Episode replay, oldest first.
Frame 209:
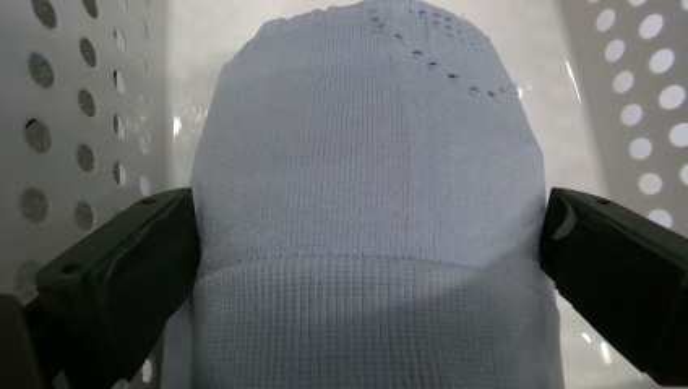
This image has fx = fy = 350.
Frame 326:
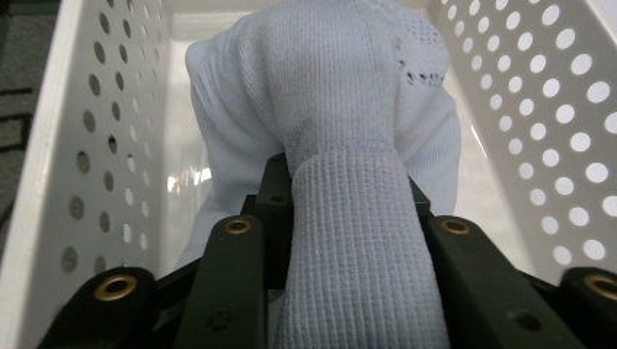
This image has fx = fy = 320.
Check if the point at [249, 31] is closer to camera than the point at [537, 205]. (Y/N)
Y
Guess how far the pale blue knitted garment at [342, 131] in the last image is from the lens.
3.2 inches
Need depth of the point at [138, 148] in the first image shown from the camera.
4.6 inches
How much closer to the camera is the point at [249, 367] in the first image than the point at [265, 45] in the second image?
1.3 inches
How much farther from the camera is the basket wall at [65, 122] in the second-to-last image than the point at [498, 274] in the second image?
0.9 inches
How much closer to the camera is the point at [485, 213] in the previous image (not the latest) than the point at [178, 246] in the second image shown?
3.1 inches
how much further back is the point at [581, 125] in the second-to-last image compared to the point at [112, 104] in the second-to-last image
2.4 inches
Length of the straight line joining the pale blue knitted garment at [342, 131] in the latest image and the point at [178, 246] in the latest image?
4.4 inches
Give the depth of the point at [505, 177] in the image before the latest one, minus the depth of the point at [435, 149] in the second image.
-1.8 inches
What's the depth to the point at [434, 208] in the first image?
2.7 inches
